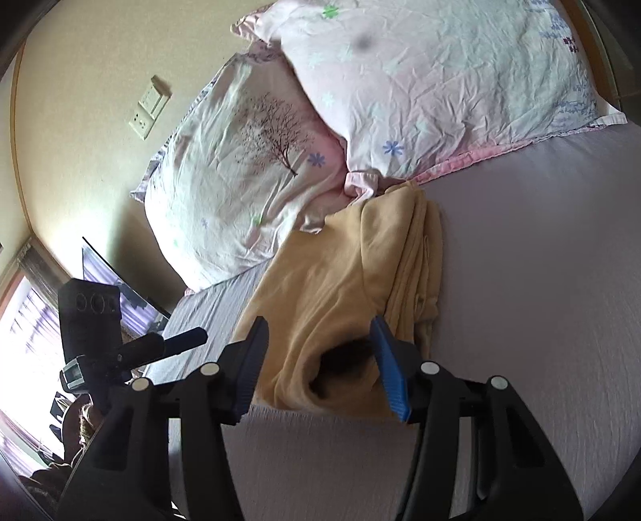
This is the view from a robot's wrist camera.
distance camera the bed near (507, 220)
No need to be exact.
18 centimeters
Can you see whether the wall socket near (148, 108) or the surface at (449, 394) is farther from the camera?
The wall socket near (148, 108)
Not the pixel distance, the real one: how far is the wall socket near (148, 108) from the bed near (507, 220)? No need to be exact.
75 centimeters
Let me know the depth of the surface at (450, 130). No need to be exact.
23 centimeters
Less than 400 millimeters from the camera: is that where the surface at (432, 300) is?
Yep
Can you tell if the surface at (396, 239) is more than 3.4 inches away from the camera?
Yep
